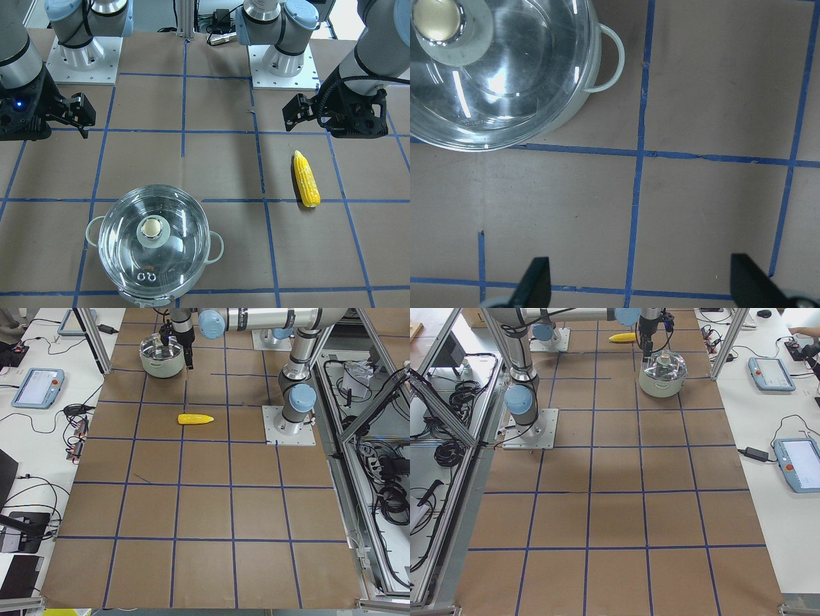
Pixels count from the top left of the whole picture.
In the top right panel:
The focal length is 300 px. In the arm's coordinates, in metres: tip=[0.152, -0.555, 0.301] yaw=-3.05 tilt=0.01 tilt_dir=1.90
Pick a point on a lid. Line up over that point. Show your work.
Lid: at (513, 77)
Going straight down, the gripper lands at: (623, 167)
Error right in the picture ≈ -0.124 m
Error up in the picture ≈ 0.124 m
Picture right, in the arm's axes = (cos(yaw), sin(yaw)) = (cos(-3.05), sin(-3.05)) = (-0.996, -0.091)
Picture up, in the arm's axes = (-sin(yaw), cos(yaw)) = (0.091, -0.996)
Move = error right × picture right + error up × picture up = -0.124 × (-0.996, -0.091) + 0.124 × (0.091, -0.996) = (0.135, -0.112) m
New position = tip + move = (0.152, -0.555) + (0.135, -0.112) = (0.287, -0.667) m
Distance to move = √(0.135² + (-0.112)²) = 0.175 m
Already lined up (within 0.02 m)? 0.175 ≥ 0.02, so no
